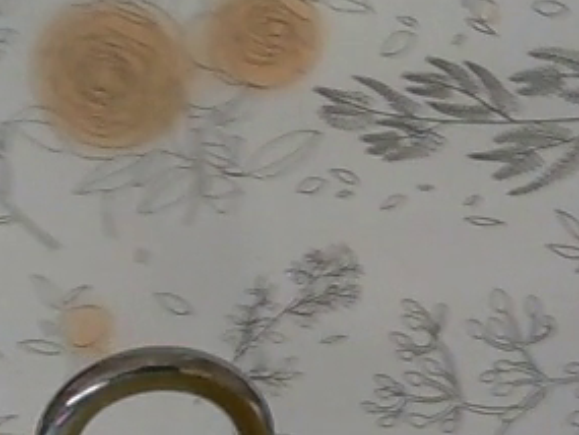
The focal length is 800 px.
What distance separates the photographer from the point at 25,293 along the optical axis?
0.673ft

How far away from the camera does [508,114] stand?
208mm

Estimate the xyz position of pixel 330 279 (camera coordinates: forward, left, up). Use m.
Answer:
(0.207, -0.010, -0.016)

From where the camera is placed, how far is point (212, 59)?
0.21 metres

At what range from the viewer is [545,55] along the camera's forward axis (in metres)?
0.21

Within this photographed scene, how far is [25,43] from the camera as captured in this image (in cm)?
20.4

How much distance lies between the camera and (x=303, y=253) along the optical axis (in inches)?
8.16

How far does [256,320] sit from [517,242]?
0.07m

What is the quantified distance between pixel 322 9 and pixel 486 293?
0.09m

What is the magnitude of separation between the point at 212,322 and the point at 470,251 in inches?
2.74

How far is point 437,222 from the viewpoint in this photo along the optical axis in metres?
0.21

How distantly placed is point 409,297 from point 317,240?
28 mm

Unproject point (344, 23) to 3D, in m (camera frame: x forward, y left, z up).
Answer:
(0.207, -0.014, 0.049)

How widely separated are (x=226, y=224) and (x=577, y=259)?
92 mm

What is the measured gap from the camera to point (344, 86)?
20.7 cm

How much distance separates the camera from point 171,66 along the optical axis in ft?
0.68

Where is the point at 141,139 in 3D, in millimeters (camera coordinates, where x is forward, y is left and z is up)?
(206, 39, 20)

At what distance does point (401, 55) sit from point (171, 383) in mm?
144
